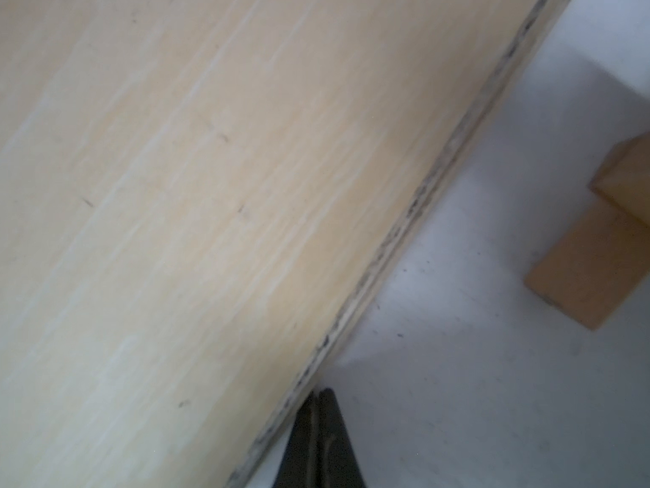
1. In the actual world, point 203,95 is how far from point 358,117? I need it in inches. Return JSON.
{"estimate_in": 1.6}
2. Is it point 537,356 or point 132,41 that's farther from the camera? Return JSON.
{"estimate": "point 537,356"}
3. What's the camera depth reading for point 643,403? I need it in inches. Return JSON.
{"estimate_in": 4.0}
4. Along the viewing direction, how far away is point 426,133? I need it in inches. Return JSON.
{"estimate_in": 3.0}
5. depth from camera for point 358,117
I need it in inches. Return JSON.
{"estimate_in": 3.0}
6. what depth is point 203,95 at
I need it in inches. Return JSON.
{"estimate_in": 2.9}
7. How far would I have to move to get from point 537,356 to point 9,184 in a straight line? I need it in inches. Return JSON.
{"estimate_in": 6.5}
